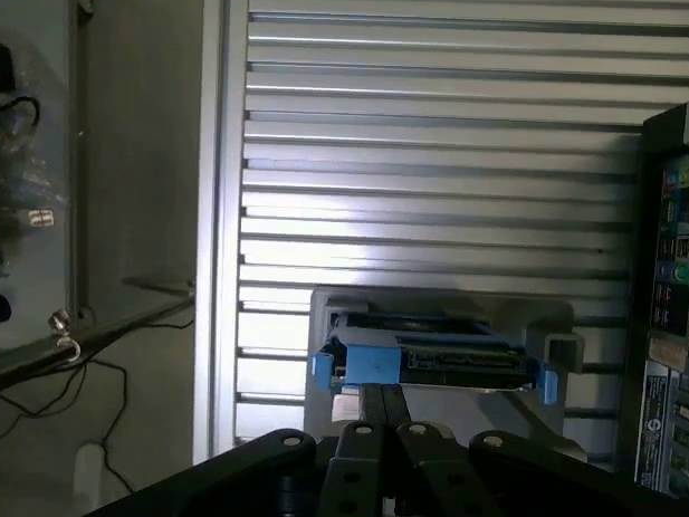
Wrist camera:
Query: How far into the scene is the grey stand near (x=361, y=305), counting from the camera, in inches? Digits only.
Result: 13.3
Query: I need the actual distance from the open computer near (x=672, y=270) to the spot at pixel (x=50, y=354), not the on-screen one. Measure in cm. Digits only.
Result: 55.0
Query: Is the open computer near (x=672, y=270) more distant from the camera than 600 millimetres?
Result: No.
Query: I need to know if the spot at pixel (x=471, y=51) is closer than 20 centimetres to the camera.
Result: No.
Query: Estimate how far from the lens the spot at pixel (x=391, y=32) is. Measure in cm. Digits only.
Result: 35.9
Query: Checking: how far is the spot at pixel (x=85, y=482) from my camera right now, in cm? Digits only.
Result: 123.0
